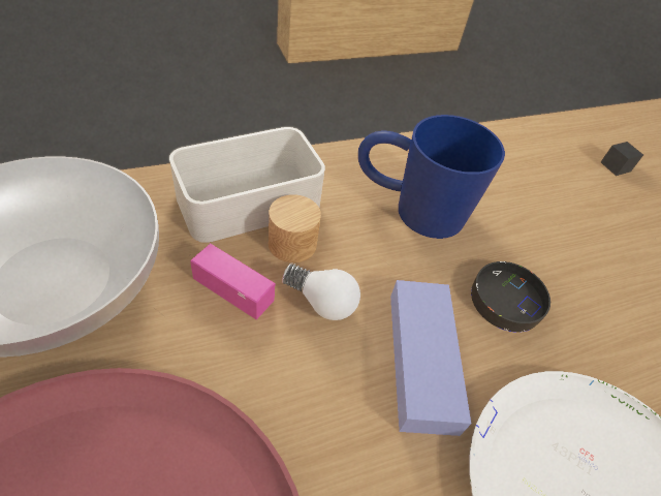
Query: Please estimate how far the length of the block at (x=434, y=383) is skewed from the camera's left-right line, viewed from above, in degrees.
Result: 88
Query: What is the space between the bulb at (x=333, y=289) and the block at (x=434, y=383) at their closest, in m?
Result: 0.03
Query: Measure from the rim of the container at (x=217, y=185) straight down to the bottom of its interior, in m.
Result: 0.04
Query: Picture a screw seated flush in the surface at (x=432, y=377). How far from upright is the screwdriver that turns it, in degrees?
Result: 0
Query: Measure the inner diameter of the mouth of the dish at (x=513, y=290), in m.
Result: 0.05
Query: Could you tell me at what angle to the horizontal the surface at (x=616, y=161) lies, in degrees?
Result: 90
